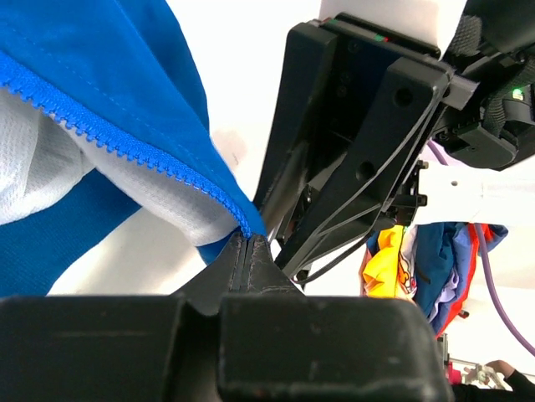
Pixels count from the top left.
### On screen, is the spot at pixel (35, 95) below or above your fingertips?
above

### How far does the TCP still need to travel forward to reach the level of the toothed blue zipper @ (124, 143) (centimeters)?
0.8 centimeters

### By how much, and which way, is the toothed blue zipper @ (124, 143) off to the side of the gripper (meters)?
0.043 meters left

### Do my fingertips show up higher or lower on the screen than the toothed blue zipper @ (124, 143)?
lower

